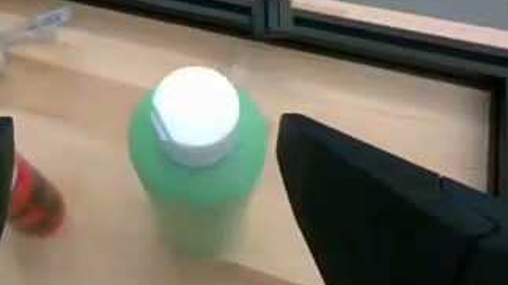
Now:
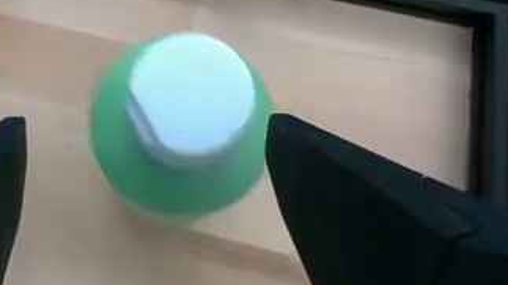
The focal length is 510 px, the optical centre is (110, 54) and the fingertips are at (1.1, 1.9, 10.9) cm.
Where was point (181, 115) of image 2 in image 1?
[188, 119]
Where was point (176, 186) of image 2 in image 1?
[190, 179]
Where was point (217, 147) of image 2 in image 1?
[213, 142]
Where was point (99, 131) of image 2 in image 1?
[135, 147]
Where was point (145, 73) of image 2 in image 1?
[164, 90]
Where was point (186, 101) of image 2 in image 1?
[192, 109]
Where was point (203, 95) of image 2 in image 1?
[204, 106]
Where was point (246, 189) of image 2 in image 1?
[249, 188]
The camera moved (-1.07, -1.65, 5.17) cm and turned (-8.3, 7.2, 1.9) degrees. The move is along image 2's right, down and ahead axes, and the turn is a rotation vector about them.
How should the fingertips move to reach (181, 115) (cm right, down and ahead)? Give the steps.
Same point in image 1: (188, 119)
Lens distortion: small
Corrected for the turn = (188, 119) rotated by (8.3, -7.2, -1.9) degrees = (124, 43)
Shift in y = 43 - 115 = -72 px
Pixels from centre = 43 - 54 = -11 px
Depth = (focal length × move down - pixels from centre × move ahead) / shift = (510 × (-1.65) - (-11) × 5.17) / (-72) = (-841.5 - (-56.87)) / (-72) = -784.63 / (-72) = 10.9 cm
Right of the camera = (x - centre x) × depth / focal length = (181 - 110) × 10.9 / 510 = 1.5 cm
Down from the camera = (y - centre y) × depth / focal length = (115 - 54) × 10.9 / 510 = 1.3 cm
Offset = (right, down, depth) - fingertips = (1.5, 1.3, 10.9) - (1.1, 1.9, 10.9) = (0.4, -0.6, 0.0) cm
Is that point where the fingertips would close? yes
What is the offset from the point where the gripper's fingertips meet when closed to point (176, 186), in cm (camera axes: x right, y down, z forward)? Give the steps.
Same point in image 1: (190, 179)
Lens distortion: small
Corrected for the turn = (190, 179) rotated by (8.3, -7.2, -1.9) degrees = (127, 100)
Shift in y = 100 - 186 = -86 px
Pixels from centre = 100 - 54 = 46 px
Depth = (focal length × move down - pixels from centre × move ahead) / shift = (510 × (-1.65) - 46 × 5.17) / (-86) = (-841.5 - 237.82) / (-86) = -1079.32 / (-86) = 12.6 cm
Right of the camera = (x - centre x) × depth / focal length = (176 - 110) × 12.6 / 510 = 1.6 cm
Down from the camera = (y - centre y) × depth / focal length = (186 - 54) × 12.6 / 510 = 3.3 cm
Offset = (right, down, depth) - fingertips = (1.6, 3.3, 12.6) - (1.1, 1.9, 10.9) = (0.5, 1.4, 1.7) cm
Is that point where the fingertips would close? no
